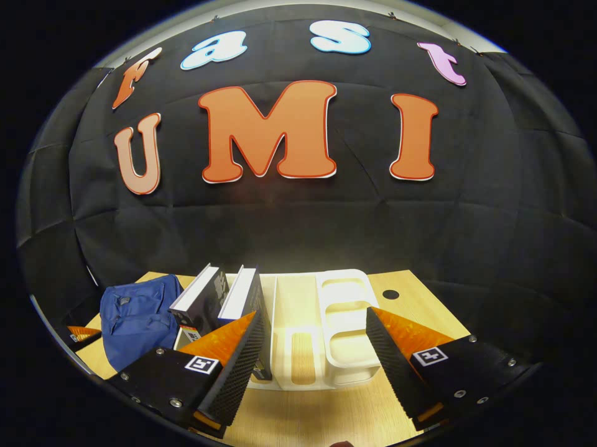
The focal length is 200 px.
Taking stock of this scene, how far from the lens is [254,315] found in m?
0.14

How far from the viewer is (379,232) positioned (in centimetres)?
59.5

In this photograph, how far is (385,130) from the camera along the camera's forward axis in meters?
0.44

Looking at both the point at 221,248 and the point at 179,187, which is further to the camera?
the point at 221,248

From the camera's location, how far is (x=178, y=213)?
56.1cm

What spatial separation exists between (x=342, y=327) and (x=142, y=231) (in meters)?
0.74

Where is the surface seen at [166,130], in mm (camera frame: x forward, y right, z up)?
(421, -380, 304)

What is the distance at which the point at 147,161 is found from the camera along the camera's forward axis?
465 millimetres

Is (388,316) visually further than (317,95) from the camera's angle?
No

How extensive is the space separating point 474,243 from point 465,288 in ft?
0.85

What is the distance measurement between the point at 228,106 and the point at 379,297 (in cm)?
74.1

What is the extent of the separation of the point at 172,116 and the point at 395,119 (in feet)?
2.01

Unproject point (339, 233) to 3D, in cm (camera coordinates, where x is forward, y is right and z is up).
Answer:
(59.5, 12.3, -3.5)

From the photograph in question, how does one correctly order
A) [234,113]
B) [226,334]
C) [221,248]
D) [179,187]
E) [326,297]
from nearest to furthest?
[226,334]
[326,297]
[234,113]
[179,187]
[221,248]

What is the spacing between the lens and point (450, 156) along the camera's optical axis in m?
0.46

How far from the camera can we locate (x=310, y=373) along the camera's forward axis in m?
0.29

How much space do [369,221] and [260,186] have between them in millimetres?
335

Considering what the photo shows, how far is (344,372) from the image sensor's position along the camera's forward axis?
215 millimetres

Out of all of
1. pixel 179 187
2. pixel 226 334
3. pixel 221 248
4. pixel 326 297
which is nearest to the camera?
pixel 226 334

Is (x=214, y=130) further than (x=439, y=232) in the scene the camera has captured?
No

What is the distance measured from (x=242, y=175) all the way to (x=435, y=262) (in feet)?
2.56

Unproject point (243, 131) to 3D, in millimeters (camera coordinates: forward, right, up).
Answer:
(436, -137, 257)

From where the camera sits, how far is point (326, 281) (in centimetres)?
37.8
